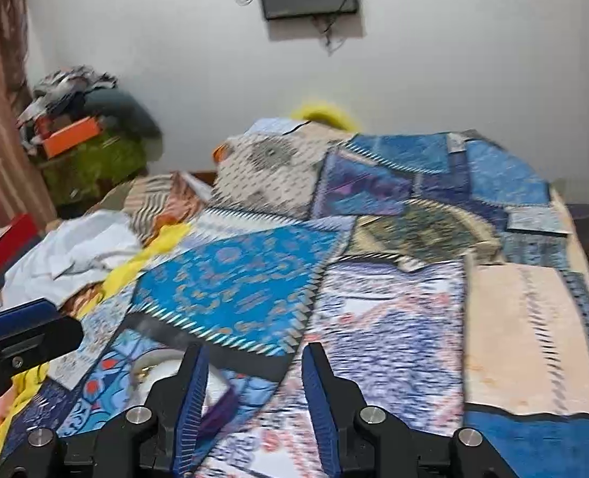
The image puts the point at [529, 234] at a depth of 49.6 cm.
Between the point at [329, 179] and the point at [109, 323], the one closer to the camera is the point at [109, 323].
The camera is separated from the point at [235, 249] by 44.9 cm.
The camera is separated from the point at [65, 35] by 137.2 cm.
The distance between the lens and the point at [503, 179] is 62.7 cm.
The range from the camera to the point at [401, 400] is 21.3 cm.
